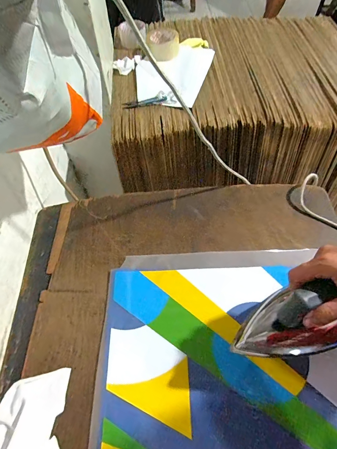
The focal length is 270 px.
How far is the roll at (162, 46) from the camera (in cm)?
87.5
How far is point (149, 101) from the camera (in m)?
0.734
